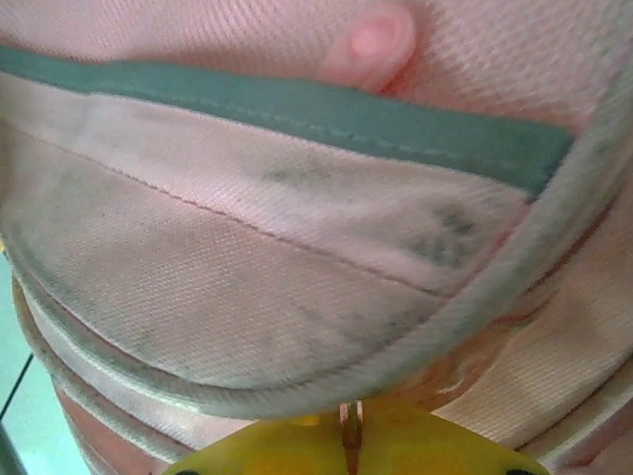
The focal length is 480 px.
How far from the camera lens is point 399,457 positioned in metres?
0.07

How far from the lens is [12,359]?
0.35 metres

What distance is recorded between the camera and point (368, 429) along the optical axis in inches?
2.92

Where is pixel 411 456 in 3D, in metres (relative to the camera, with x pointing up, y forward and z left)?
(-0.032, 0.068, -0.014)

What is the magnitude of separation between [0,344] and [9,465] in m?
0.09

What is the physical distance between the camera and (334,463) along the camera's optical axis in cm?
6.5

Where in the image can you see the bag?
[316,288]

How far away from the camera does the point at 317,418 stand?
0.08 meters

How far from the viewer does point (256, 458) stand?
0.07 m

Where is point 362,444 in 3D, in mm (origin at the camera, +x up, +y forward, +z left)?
(-31, 70, -7)

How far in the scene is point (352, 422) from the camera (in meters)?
0.08

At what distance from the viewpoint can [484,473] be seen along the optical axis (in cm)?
6.0
